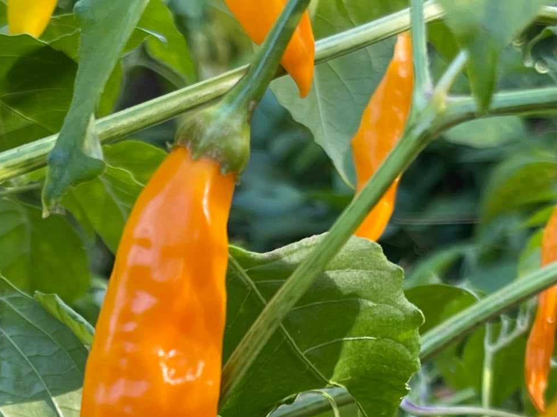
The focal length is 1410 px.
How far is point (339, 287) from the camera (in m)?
0.287
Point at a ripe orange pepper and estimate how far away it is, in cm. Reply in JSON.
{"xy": [158, 388], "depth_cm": 25.3}
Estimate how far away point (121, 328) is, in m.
0.255
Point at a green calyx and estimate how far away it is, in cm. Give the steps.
Position in the image: (218, 138)
Endpoints: (184, 121), (249, 154)
Apparent size = sqrt((249 - 184)^2 + (154 - 121)^2) = 73 px
Actual size: about 1.3 cm
Depth = focal length * actual size / apparent size = 1410 * 1.3 / 73 = 25.1 cm
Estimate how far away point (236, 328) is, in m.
0.299
